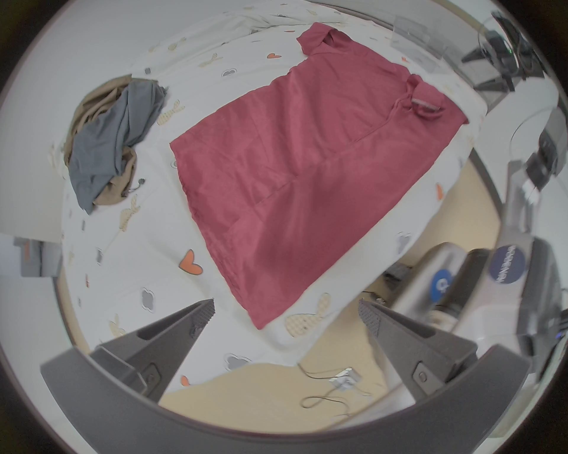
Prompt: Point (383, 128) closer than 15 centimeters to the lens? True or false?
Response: False

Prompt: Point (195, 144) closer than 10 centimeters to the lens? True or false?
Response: False

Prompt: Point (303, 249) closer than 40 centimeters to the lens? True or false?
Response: True

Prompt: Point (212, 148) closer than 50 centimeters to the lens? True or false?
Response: True

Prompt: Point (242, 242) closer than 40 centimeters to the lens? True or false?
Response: True

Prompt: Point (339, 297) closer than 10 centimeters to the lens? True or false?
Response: False

